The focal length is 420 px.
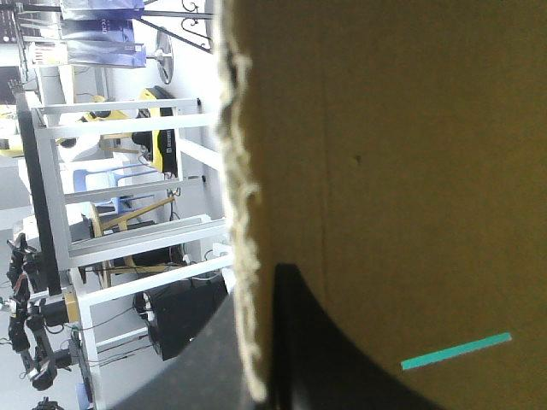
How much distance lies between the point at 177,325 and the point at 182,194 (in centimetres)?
155.2

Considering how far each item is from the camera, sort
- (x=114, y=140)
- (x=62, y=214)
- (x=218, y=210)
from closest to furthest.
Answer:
(x=62, y=214), (x=218, y=210), (x=114, y=140)

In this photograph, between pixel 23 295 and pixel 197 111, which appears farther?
pixel 197 111

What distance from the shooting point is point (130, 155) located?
4250mm

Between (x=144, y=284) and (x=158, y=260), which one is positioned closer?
(x=144, y=284)

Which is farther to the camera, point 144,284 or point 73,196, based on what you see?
point 73,196

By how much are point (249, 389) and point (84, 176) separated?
13.541 feet

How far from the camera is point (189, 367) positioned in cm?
6.9

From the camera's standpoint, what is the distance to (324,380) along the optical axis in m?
0.07

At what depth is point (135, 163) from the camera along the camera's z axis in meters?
4.09

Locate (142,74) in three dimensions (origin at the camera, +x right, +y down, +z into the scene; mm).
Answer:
(-1189, -1019, 3954)

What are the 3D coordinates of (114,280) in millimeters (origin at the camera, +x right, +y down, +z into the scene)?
(-1174, 734, 3221)

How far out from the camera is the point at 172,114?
3.31m

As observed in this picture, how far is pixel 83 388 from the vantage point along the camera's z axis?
79.14 inches

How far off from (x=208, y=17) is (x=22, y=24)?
3.043 ft

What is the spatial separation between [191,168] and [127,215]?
835 mm

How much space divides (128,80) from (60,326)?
9.837 feet

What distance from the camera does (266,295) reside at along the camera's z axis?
0.308 feet

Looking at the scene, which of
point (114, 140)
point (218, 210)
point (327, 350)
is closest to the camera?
point (327, 350)

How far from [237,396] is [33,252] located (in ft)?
8.10

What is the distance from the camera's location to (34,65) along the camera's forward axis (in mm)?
2361

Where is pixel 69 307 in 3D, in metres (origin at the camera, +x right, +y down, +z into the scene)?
(-0.856, 0.528, 1.824)

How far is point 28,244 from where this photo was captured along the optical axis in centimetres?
225.0
